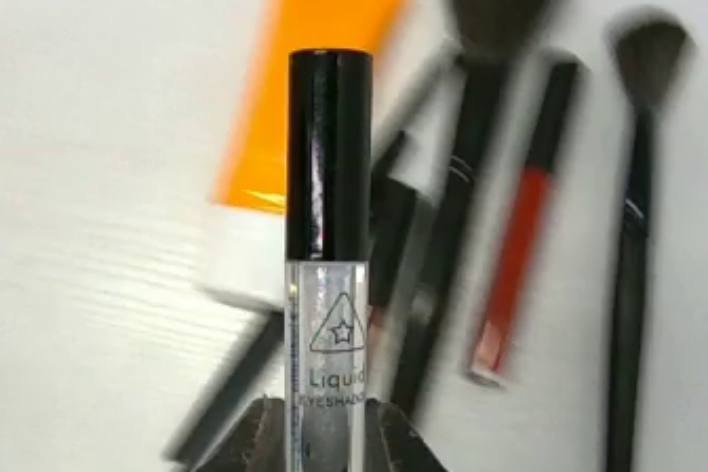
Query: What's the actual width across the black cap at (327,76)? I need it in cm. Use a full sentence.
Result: Edge to edge, the black cap at (327,76) spans 1.4 cm.
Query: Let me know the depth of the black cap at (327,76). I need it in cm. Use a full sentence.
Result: In camera coordinates, the black cap at (327,76) has a depth of 13.2 cm.
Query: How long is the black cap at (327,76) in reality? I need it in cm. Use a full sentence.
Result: The actual length of the black cap at (327,76) is close to 3.3 cm.
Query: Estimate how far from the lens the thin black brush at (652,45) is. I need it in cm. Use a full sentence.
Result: The thin black brush at (652,45) sits 25.4 cm from the camera.
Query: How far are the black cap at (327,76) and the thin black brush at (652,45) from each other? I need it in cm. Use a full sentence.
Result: The real-world distance between the black cap at (327,76) and the thin black brush at (652,45) is approximately 16.3 cm.
